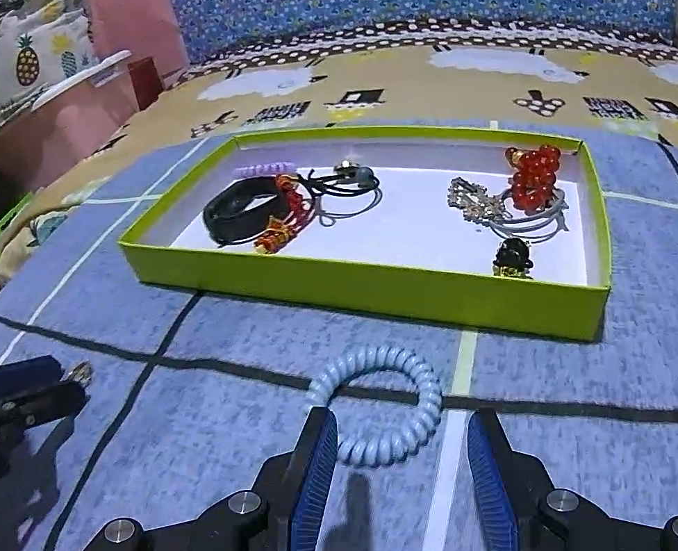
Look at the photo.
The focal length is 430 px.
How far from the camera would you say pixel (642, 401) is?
The estimated depth of pixel (642, 401) from the camera is 13 cm.
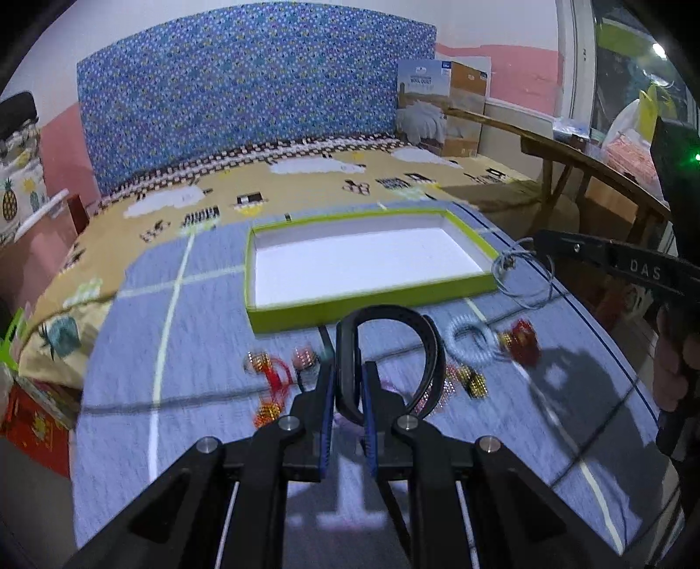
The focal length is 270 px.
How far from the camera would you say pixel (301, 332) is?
The estimated depth of pixel (301, 332) from the camera is 23 cm.
